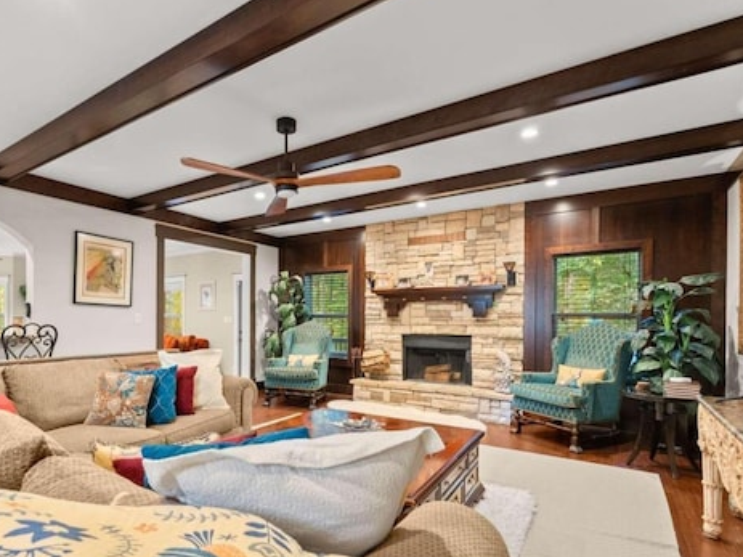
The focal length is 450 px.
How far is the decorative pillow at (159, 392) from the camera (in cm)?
296.3
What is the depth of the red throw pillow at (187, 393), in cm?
316.2
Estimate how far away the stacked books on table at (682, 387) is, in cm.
335.0
